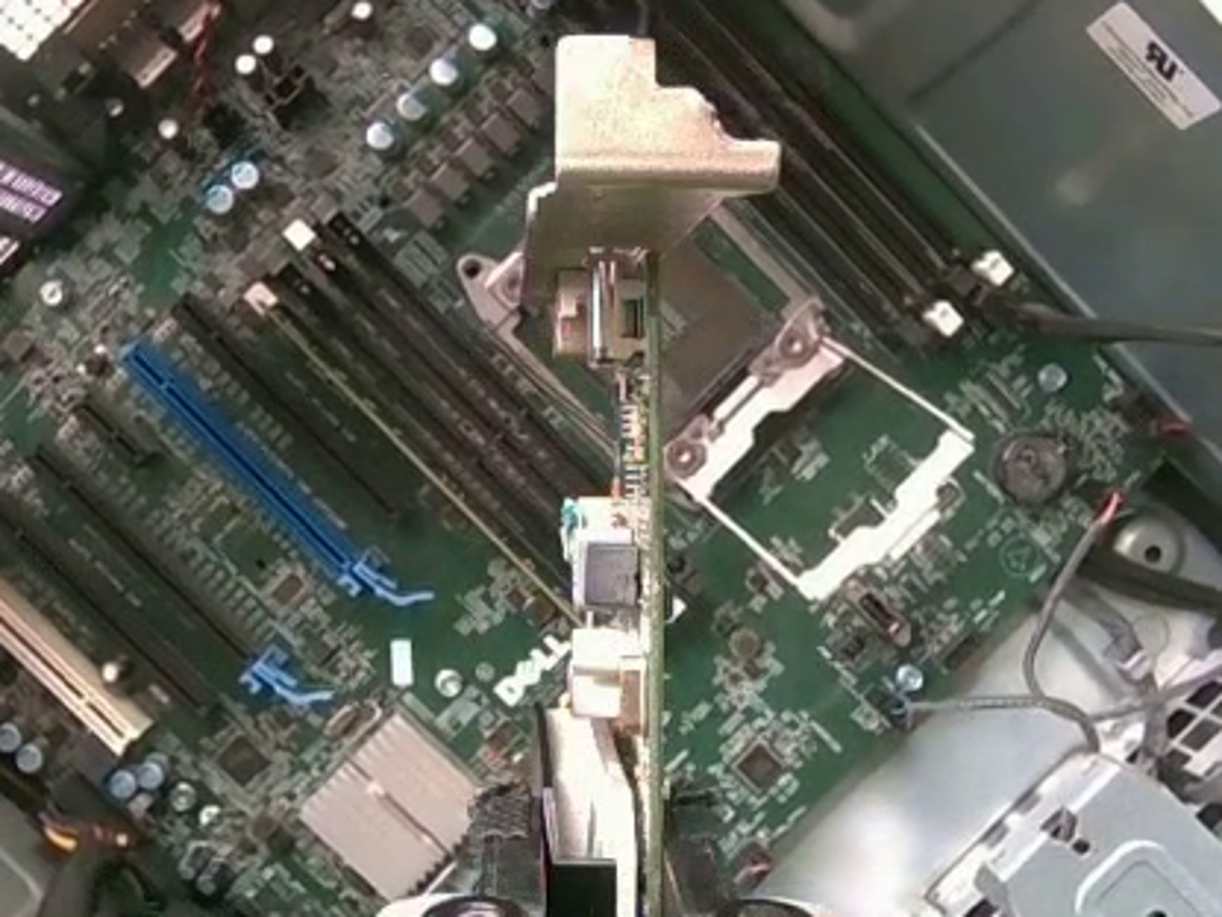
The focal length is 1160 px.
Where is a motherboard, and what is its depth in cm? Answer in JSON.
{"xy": [224, 533], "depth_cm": 34.6}
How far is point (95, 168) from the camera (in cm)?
33.8
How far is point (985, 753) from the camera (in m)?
0.372
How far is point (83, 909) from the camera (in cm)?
28.8
